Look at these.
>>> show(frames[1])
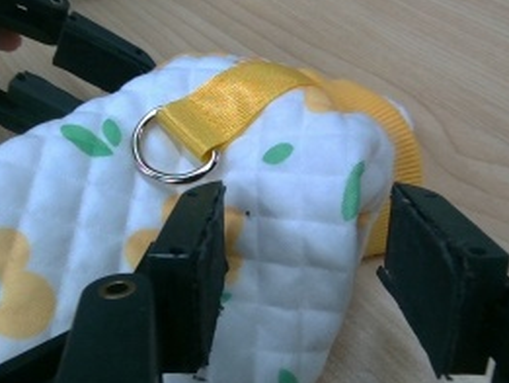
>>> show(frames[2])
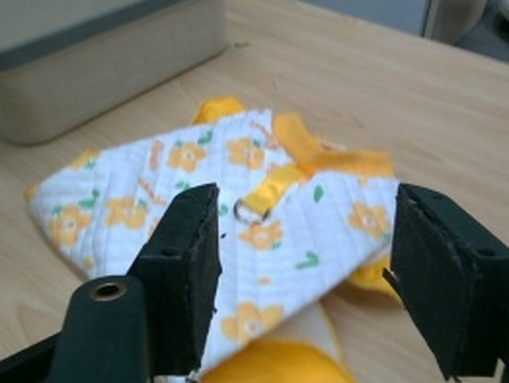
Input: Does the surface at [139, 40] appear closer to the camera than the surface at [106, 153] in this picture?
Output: No
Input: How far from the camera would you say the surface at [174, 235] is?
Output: 7.9 cm
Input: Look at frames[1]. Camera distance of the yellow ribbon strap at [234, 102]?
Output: 11.2 cm
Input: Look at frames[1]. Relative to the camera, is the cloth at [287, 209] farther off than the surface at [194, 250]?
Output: Yes
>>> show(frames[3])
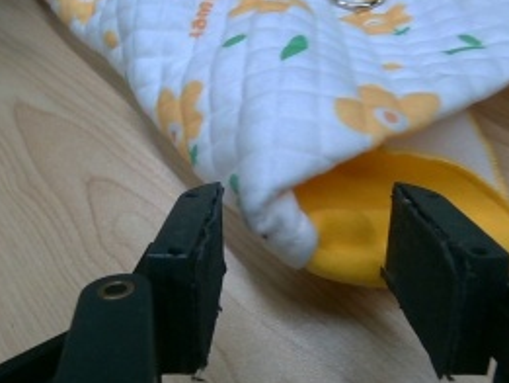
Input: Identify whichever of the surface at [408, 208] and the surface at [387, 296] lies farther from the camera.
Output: The surface at [387, 296]
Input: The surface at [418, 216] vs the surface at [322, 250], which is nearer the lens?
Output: The surface at [418, 216]
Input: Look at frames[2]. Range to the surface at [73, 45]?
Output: 33.5 cm
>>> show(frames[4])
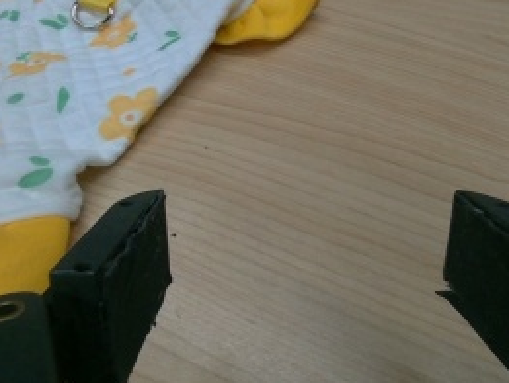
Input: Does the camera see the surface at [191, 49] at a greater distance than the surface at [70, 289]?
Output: Yes
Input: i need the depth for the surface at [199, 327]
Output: 13.8 cm
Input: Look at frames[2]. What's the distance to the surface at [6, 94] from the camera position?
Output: 32.5 cm
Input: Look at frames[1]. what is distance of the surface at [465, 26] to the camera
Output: 19.8 cm
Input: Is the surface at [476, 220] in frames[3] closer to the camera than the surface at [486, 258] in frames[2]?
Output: No
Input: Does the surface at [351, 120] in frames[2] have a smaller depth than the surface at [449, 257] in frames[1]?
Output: No
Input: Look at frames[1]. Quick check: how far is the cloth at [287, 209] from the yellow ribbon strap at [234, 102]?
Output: 3.3 cm
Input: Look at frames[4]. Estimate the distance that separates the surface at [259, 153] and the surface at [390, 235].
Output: 6.4 cm
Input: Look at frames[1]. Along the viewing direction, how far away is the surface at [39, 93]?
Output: 13.9 cm
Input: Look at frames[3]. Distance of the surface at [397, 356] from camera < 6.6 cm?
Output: No
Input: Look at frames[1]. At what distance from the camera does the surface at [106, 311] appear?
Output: 6.1 cm
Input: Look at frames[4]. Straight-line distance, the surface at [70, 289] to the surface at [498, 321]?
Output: 7.7 cm
